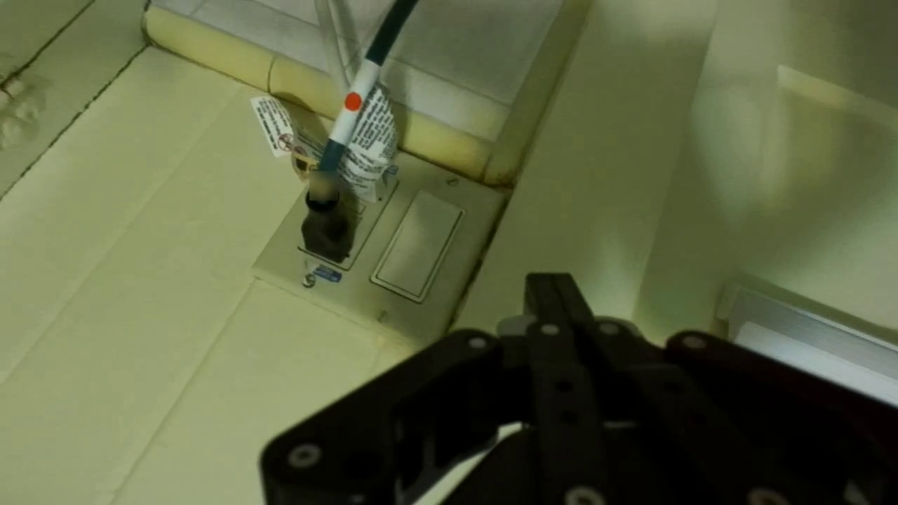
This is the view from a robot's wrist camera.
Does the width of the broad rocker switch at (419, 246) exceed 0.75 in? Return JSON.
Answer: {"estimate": true}
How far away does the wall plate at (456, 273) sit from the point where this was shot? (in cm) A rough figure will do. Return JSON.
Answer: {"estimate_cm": 30}
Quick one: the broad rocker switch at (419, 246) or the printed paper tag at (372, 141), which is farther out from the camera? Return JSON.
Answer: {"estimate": "broad rocker switch"}
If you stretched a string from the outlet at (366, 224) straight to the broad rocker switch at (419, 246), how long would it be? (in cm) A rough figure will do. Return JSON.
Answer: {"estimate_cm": 3}
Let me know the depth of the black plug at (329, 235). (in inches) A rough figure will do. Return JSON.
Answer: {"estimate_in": 11}
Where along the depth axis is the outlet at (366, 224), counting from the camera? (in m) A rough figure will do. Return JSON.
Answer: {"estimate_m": 0.30}
